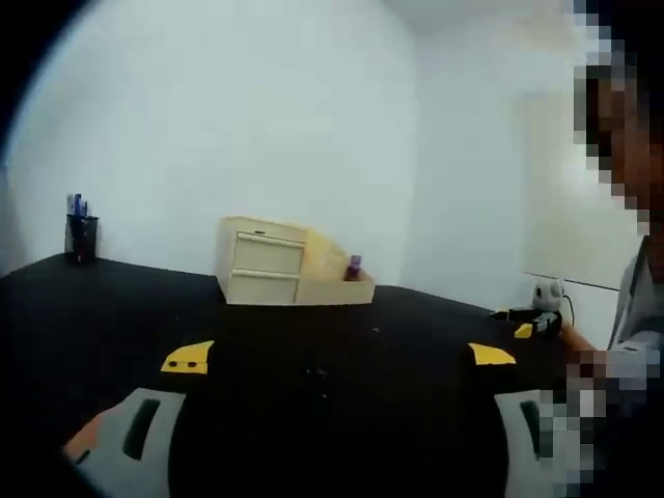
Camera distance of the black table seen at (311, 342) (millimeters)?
Approx. 258 mm.
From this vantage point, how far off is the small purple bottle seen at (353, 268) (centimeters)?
Approx. 54.0 cm.
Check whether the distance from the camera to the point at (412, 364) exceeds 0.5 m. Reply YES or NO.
NO.
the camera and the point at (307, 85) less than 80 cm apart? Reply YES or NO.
YES.
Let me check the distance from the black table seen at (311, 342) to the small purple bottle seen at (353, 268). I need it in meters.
Approx. 0.300 m.
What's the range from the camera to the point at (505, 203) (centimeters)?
Approx. 58.8 cm.
